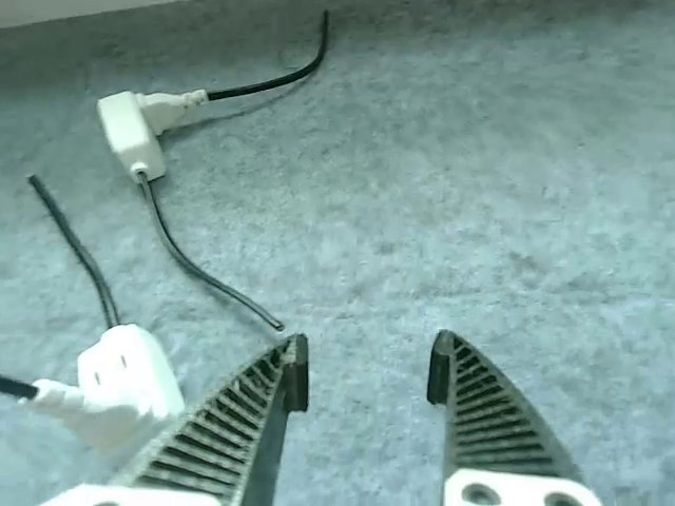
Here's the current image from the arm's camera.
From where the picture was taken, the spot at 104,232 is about 25.4 centimeters away.
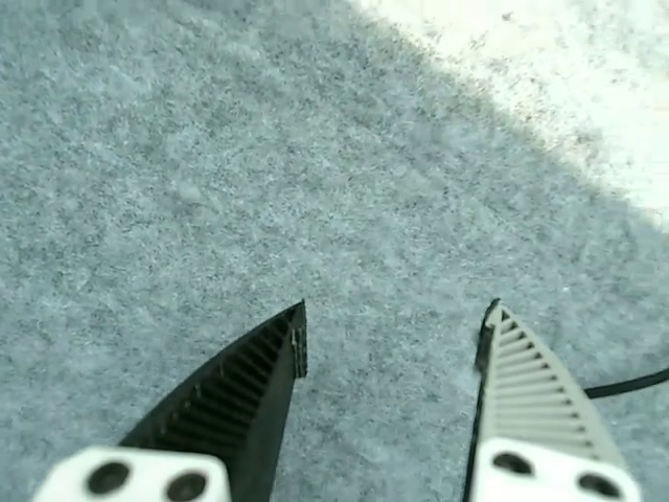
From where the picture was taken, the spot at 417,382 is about 17.3 centimeters away.
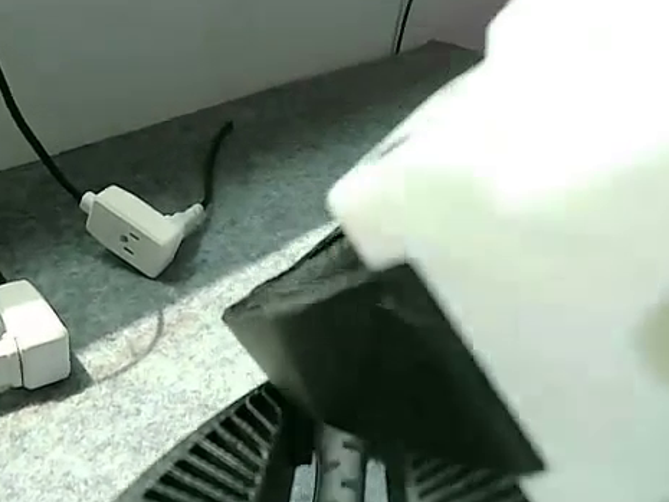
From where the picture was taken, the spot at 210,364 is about 35.7 centimeters away.
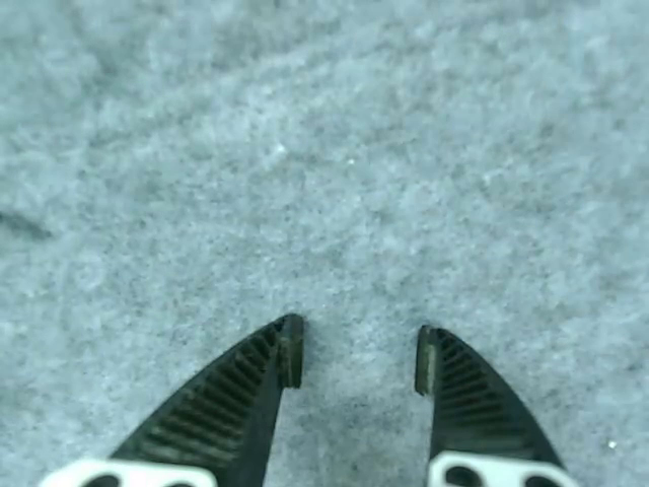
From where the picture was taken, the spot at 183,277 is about 11.5 centimeters away.
